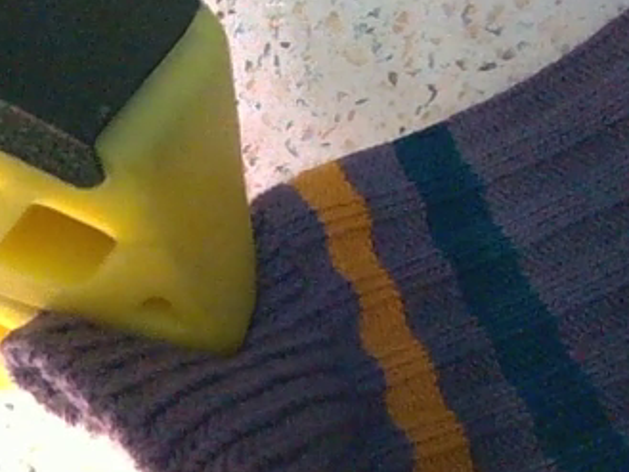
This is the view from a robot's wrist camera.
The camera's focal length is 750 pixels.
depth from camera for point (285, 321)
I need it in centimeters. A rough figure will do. 9 cm or so.
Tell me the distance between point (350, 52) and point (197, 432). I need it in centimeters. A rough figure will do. It's about 10 cm.
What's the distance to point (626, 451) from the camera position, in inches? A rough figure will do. Looks like 4 in.
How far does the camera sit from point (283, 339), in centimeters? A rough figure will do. That's 9 cm.
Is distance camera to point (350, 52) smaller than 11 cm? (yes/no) No.
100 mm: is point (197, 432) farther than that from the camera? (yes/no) No.
